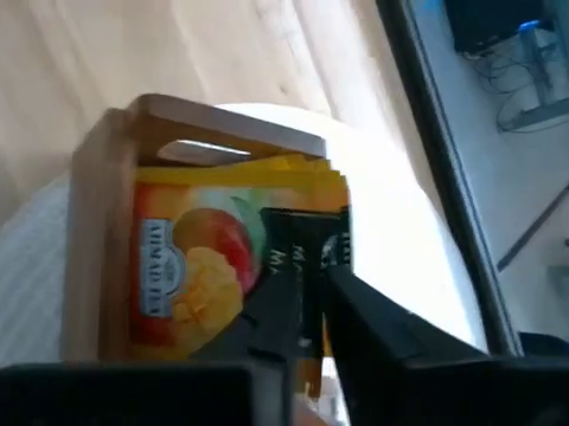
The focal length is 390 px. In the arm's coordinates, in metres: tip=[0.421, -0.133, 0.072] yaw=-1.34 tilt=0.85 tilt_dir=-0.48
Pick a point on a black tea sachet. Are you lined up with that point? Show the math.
Black tea sachet: pixel (308, 234)
Going straight down, the gripper lands at: (196, 291)
Gap right in the image: about 0.001 m
Gap up in the image: about 0.014 m
Image right, in the arm's axes = (cos(yaw), sin(yaw)) = (cos(-1.34), sin(-1.34)) = (0.229, -0.973)
Image up, in the arm's axes = (-sin(yaw), cos(yaw)) = (0.973, 0.229)
Move = gap right * image right + gap up * image up = 0.001 * (0.229, -0.973) + 0.014 * (0.973, 0.229) = (0.014, 0.002) m
Goal = tip + move = (0.421, -0.133) + (0.014, 0.002) = (0.435, -0.131) m
Distance to move = sqrt(0.014^2 + 0.002^2) = 0.014 m
Lined up (within 0.02 m)? 0.014 < 0.02, so yes
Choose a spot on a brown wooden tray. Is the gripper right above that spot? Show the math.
Brown wooden tray: pixel (102, 178)
Going straight down, the gripper lands at: (196, 291)
Gap right in the image: about -0.053 m
Gap up in the image: about 0.030 m
Image right, in the arm's axes = (cos(yaw), sin(yaw)) = (cos(-1.34), sin(-1.34)) = (0.229, -0.973)
Image up, in the arm's axes = (-sin(yaw), cos(yaw)) = (0.973, 0.229)
Move = gap right * image right + gap up * image up = -0.053 * (0.229, -0.973) + 0.030 * (0.973, 0.229) = (0.017, 0.058) m
Goal = tip + move = (0.421, -0.133) + (0.017, 0.058) = (0.438, -0.075) m
Distance to move = sqrt(0.017^2 + 0.058^2) = 0.060 m
Lined up (within 0.02 m)? 0.060 >= 0.02, so no
